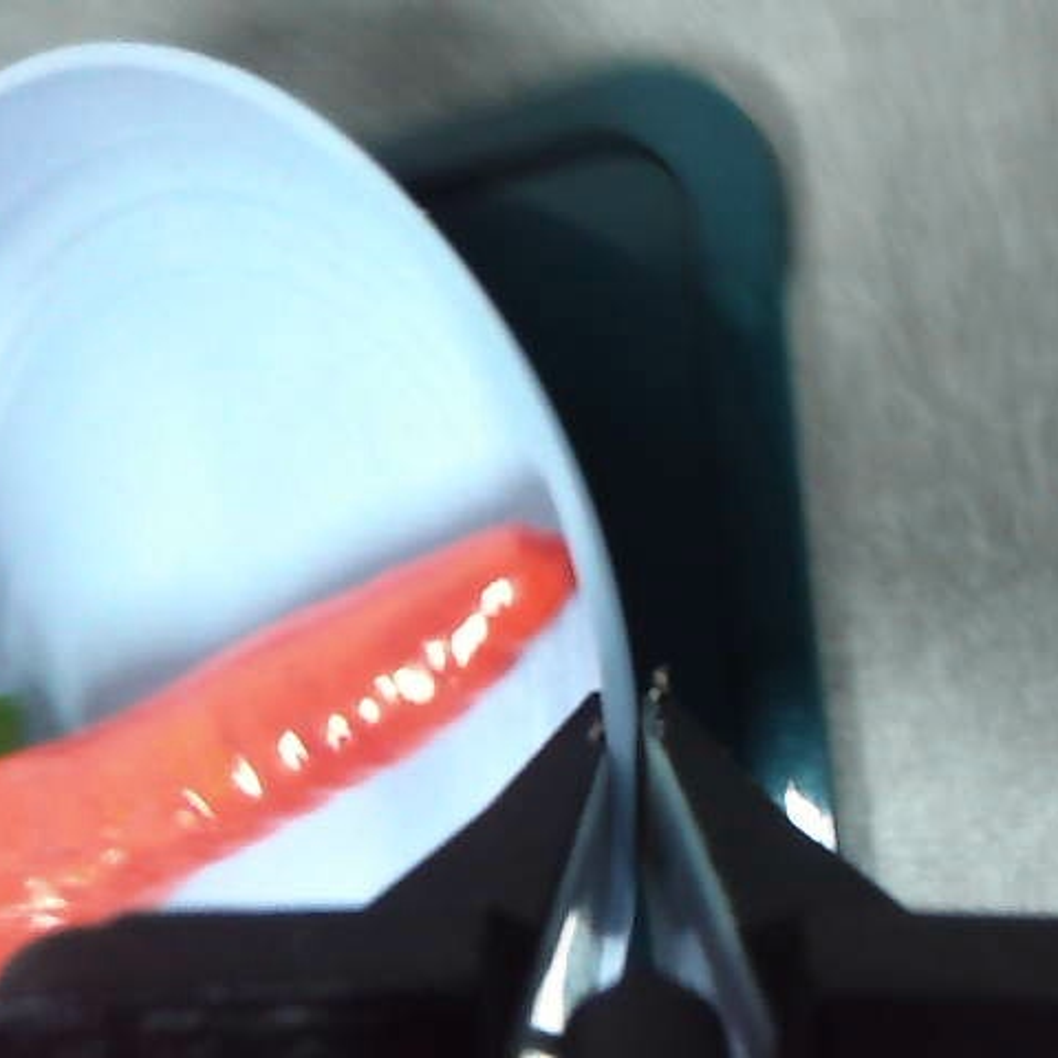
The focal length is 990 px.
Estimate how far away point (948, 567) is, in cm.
14.1
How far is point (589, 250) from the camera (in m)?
0.15
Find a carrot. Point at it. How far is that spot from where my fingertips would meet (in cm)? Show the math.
Where the fingertips would meet: at (636, 765), depth ≈ 12.3 cm
Carrot: at (69, 832), depth ≈ 16.0 cm
Forward = object depth - fingertip depth = 16.0 - 12.3 = 3.7 cm
Right of the fingertips ≈ -9.1 cm
Down from the fingertips ≈ 1.9 cm
Straight-line distance = √(forward² + right² + down²) = √(3.7² + (-9.1)² + 1.9²) = 10.0 cm
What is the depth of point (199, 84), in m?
0.14
